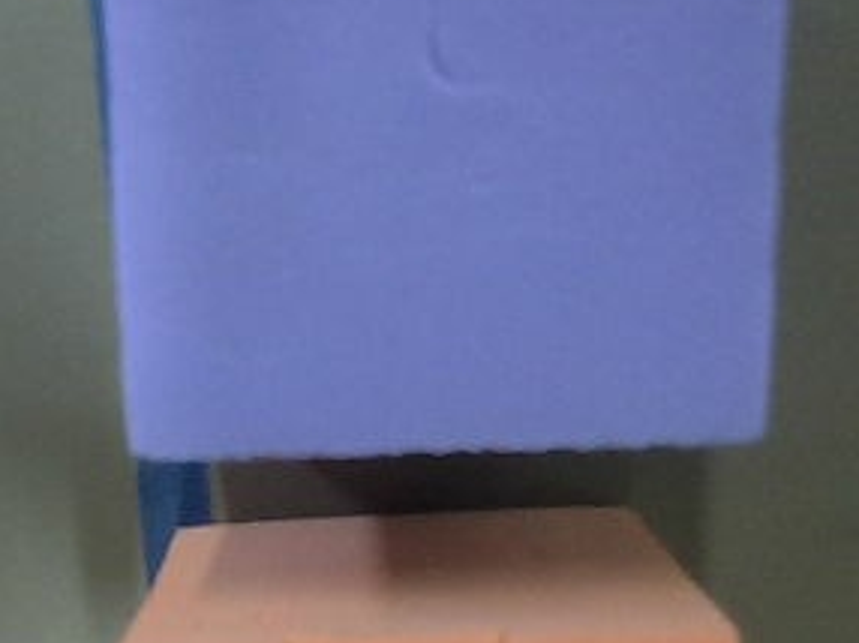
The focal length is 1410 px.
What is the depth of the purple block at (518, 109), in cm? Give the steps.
Physical span ~ 5.8 cm
Edges: (112, 109), (776, 109)
Apparent span = 776 - 112 = 664 px
Depth = focal length * physical span / apparent span = 1410 * 5.8 / 664 = 12.3 cm
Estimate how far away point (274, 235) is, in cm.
12.7
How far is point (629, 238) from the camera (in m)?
0.12
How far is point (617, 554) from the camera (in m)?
0.17
